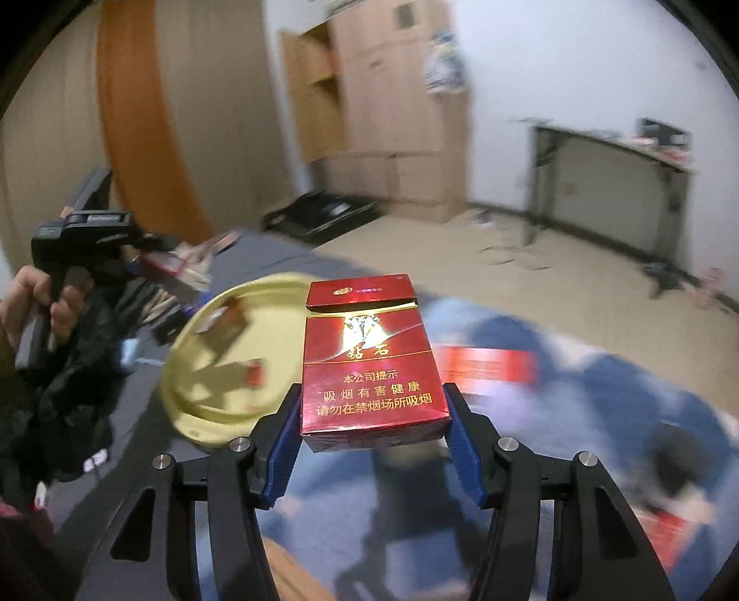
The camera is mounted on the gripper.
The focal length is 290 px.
Point to the blue patterned blanket.
Answer:
578,416
